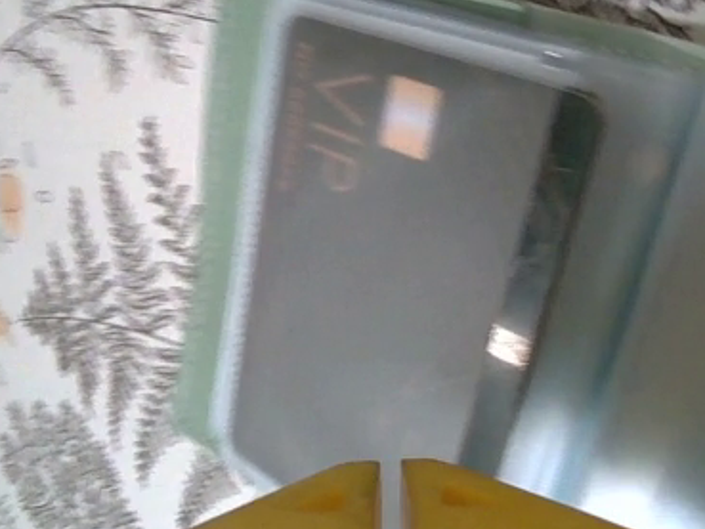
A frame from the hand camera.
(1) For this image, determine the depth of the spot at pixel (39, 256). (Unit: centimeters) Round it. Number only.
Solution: 21
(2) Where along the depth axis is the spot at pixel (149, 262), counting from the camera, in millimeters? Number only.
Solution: 176
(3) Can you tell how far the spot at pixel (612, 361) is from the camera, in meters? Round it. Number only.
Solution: 0.11
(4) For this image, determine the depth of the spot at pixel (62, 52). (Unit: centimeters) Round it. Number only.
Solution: 19
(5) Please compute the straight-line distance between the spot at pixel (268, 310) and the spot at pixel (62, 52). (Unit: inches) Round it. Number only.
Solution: 4
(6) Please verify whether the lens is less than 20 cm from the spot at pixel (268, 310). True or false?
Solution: True
